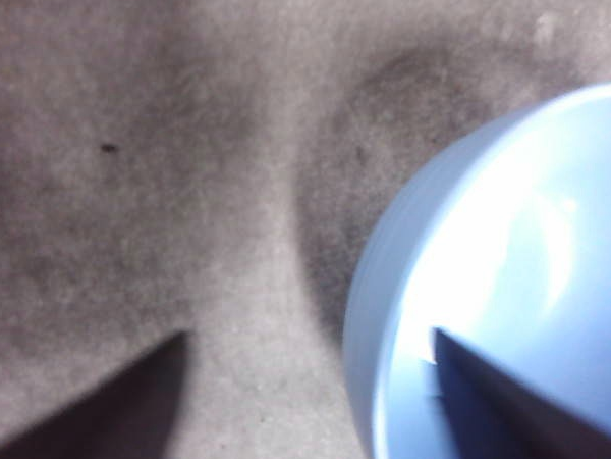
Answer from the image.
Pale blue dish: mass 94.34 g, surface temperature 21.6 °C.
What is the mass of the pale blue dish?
The pale blue dish has a mass of 94.34 g.
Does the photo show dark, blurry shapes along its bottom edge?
Yes, there are two dark, blurry shapes at the bottom edge.
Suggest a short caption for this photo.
Pale blue dish on a brownish-grey surface
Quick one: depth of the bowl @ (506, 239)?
16.1cm from the camera.
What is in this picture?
A close-up shows part of a shiny, pale blue bowl-like dish on a mottled brownish-grey surface, with two dark, blurry gripper tips at the bottom.
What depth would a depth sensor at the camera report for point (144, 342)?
13.5cm, roughly.
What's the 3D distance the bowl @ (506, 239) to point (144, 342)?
Looks like 12.3cm.
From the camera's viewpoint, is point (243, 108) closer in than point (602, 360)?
yes
